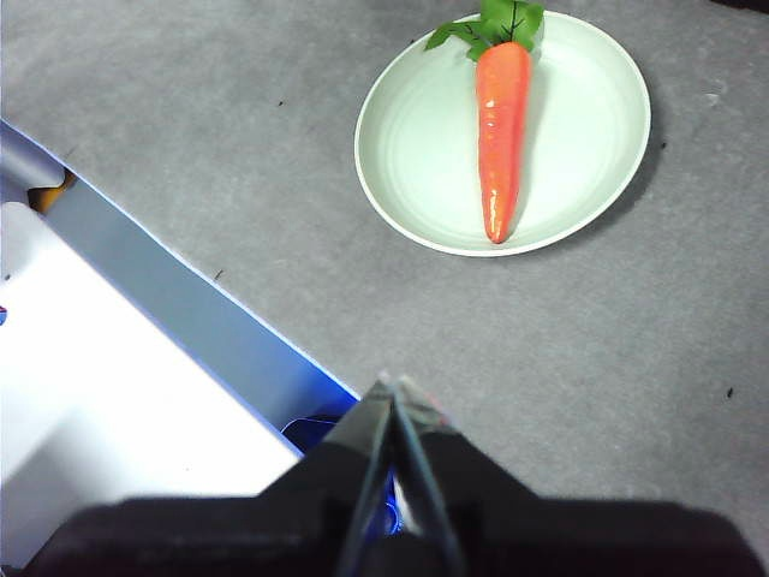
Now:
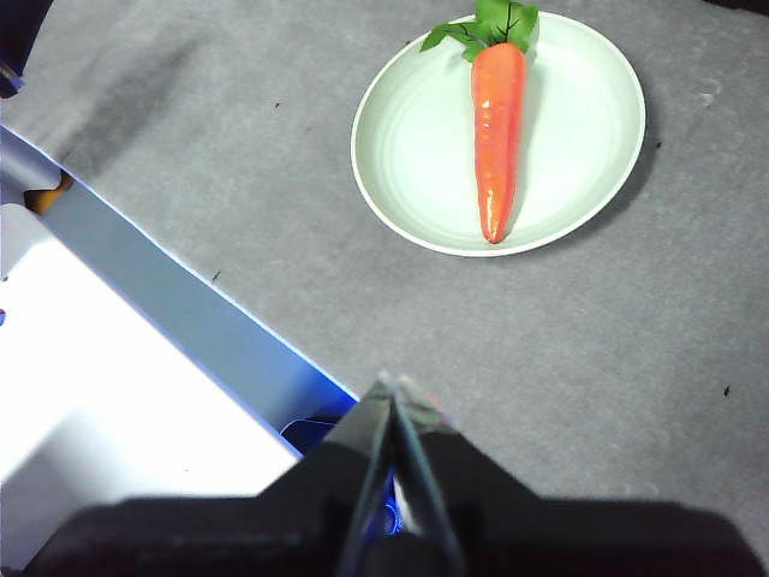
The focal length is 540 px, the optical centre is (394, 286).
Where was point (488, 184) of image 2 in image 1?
[492, 184]
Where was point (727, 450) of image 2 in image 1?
[730, 452]
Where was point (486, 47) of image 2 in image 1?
[490, 46]
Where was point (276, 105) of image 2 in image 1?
[280, 103]
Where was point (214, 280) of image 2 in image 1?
[216, 279]
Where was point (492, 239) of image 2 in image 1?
[495, 239]
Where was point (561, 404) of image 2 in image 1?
[564, 405]
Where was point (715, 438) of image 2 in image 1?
[718, 440]
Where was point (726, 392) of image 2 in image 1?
[729, 393]
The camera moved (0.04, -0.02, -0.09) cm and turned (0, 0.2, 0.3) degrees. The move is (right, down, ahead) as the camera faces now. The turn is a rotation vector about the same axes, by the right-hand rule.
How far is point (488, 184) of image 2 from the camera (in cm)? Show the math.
In image 1: (492, 184)
Lens distortion: small
Corrected for the turn = (492, 184) rotated by (0, -0.2, -0.3) degrees = (490, 184)
Parallax in x = 490 - 488 = 2 px, too small to triangulate
Depth ≈ 35.5 cm
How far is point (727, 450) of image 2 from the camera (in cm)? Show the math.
In image 1: (730, 452)
Lens distortion: small
Corrected for the turn = (730, 452) rotated by (0, -0.2, -0.3) degrees = (728, 450)
Parallax in x = 728 - 727 = 1 px, too small to triangulate
Depth ≈ 29.3 cm
